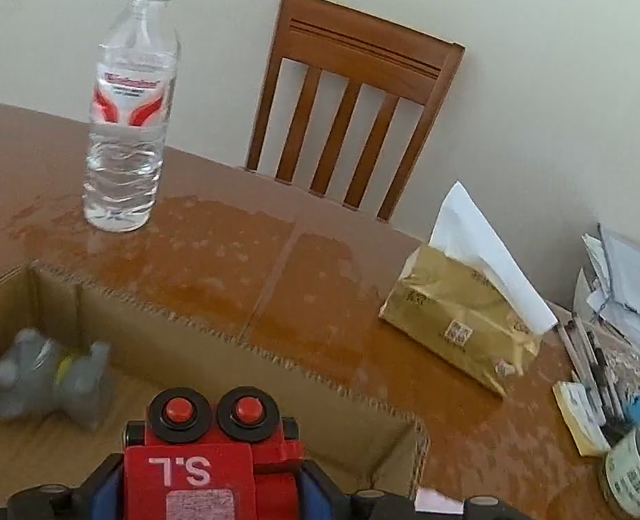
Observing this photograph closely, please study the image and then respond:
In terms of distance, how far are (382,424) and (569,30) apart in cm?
101.7

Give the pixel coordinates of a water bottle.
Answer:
[131,109]

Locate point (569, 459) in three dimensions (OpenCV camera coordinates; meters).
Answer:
(0.221, 0.155, 0.379)

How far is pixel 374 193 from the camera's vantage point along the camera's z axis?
46.04 inches

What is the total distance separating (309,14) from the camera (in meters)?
0.975

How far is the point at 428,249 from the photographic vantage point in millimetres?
424

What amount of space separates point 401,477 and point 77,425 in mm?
180

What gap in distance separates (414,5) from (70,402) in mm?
1019

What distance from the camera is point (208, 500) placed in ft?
0.355

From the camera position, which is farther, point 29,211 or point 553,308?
point 553,308

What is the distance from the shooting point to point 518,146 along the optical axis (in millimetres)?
1093

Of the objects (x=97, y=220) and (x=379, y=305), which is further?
(x=379, y=305)

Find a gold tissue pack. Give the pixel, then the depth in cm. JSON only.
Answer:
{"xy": [459, 325], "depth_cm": 39.4}

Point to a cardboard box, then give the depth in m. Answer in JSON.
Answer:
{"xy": [245, 351], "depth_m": 0.264}

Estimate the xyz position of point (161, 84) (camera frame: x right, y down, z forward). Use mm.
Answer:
(-109, -132, 350)

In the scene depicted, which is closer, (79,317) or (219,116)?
(79,317)

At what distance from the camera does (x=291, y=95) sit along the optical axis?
1.088 meters

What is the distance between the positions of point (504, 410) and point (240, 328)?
8.95 inches

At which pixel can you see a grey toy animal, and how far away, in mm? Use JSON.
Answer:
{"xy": [51, 383], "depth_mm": 235}

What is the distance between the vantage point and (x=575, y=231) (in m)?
1.161

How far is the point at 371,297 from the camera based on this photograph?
0.450 meters
